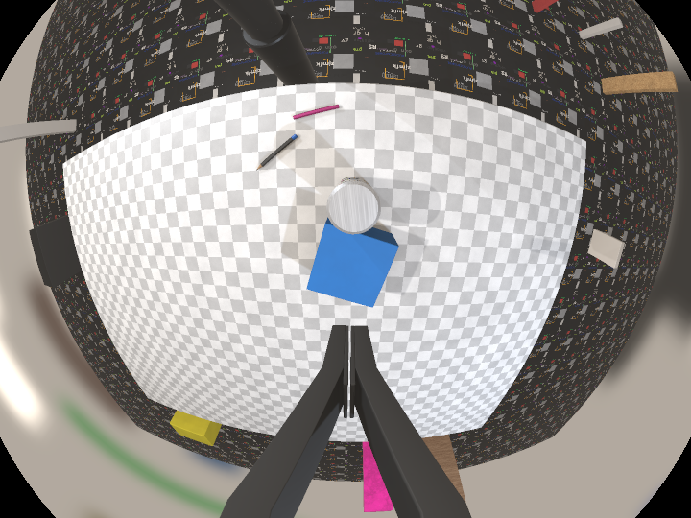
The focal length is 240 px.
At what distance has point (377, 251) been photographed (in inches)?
14.08

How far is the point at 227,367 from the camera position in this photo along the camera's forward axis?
0.569 meters

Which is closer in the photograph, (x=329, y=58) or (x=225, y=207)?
(x=225, y=207)

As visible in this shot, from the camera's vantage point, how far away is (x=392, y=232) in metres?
0.417

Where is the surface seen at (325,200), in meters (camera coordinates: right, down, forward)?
(-0.033, -0.099, 0.399)

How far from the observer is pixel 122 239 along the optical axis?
1.417 feet

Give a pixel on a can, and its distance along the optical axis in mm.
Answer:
(353, 205), 281 mm

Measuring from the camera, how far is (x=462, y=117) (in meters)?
0.334

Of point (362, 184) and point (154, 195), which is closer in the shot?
point (362, 184)

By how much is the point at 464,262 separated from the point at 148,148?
69.7 centimetres

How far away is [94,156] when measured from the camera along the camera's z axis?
13.59 inches

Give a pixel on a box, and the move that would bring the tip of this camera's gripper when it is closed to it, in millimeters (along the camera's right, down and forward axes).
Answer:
[352,264], offset (9, -32, 257)

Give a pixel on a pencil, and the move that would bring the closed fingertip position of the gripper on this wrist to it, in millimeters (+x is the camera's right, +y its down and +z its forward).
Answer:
(277,151), offset (-113, -218, 252)

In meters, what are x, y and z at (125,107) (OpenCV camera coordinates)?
(-1.543, -1.059, 0.943)

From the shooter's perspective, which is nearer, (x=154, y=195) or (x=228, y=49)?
(x=154, y=195)

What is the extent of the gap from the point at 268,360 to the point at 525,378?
2.584 m

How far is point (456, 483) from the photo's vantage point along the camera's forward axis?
0.863m

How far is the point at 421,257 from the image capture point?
1.423 feet

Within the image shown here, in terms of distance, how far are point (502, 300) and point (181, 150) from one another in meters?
0.750

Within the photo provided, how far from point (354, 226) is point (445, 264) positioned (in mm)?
239
